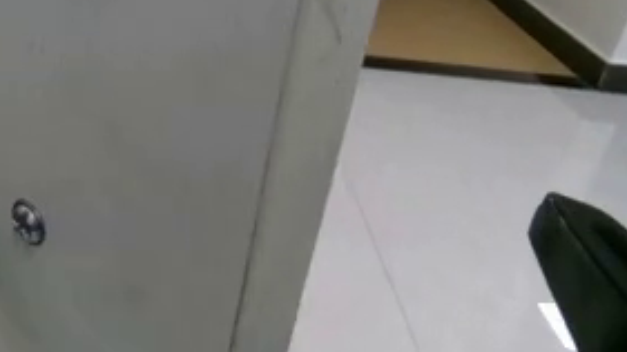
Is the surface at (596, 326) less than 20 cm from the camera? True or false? True
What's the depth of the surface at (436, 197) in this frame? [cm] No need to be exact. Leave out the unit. 150
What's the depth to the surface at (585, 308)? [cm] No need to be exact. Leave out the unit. 12
